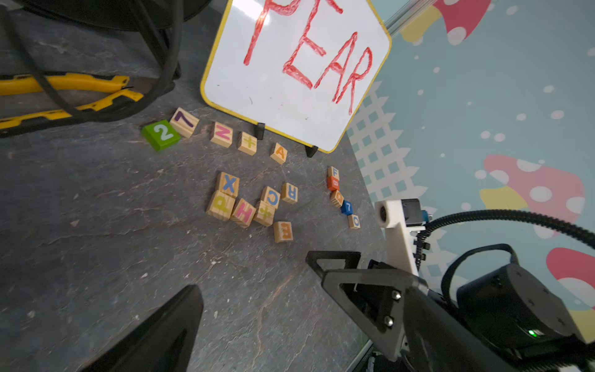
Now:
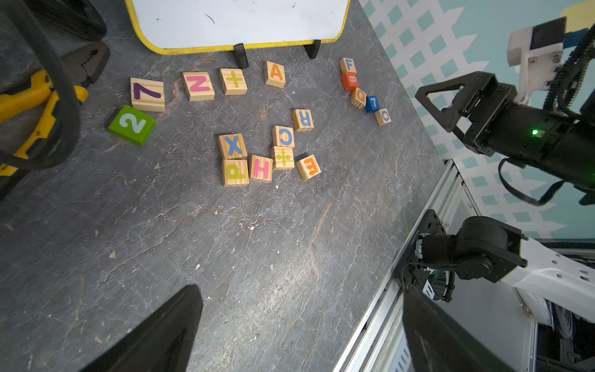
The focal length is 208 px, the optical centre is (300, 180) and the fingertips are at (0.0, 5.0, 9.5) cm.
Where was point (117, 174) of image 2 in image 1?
[126, 160]
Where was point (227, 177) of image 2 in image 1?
[213, 204]
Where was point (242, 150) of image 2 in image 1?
[234, 190]
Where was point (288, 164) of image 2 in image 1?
[267, 219]
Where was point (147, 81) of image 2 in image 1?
[188, 114]
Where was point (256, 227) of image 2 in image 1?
[217, 263]
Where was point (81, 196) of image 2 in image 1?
[86, 162]
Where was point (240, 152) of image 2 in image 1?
[233, 191]
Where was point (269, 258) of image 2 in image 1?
[216, 302]
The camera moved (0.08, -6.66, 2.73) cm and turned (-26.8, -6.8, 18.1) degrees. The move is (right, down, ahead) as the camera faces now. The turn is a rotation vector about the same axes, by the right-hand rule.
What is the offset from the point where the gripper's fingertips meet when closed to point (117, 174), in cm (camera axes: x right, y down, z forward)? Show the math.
Same point in image 1: (126, 160)
Lens distortion: small
Without the rotation = (126, 160) rotated by (26.8, 6.8, -18.1) degrees = (138, 115)
Parallax in y = 115 - 174 = -59 px
Pixels from centre = 115 - 180 = -65 px
Depth = (focal length · move down - pixels from centre · move ahead) / parallax = (208 · (-6.66) - (-65) · 2.73) / (-59) = (-1385.28 - (-177.45)) / (-59) = -1207.83 / (-59) = 20.5 cm
Right of the camera = (x - centre x) · depth / focal length = (117 - 300) · 20.5 / 208 = -18.0 cm
Down from the camera = (y - centre y) · depth / focal length = (174 - 180) · 20.5 / 208 = -0.6 cm
From the fingertips = (right, down, depth) - fingertips = (-18.0, -0.6, 20.5) - (0.0, 5.0, 9.5) = (-18.0, -5.6, 11.0) cm
Is that point where the fingertips would close? no
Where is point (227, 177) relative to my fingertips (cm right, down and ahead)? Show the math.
Same point in image 1: (213, 204)
Lens distortion: small
Without the rotation = (213, 204) rotated by (26.8, 6.8, -18.1) degrees = (235, 129)
Parallax in y = 129 - 177 = -48 px
Pixels from centre = 129 - 180 = -51 px
Depth = (focal length · move down - pixels from centre · move ahead) / parallax = (208 · (-6.66) - (-51) · 2.73) / (-48) = (-1385.28 - (-139.23)) / (-48) = -1246.05 / (-48) = 26.0 cm
Right of the camera = (x - centre x) · depth / focal length = (227 - 300) · 26.0 / 208 = -9.1 cm
Down from the camera = (y - centre y) · depth / focal length = (177 - 180) · 26.0 / 208 = -0.4 cm
From the fingertips = (right, down, depth) - fingertips = (-9.1, -0.4, 26.0) - (0.0, 5.0, 9.5) = (-9.1, -5.4, 16.5) cm
Is that point where the fingertips would close? no
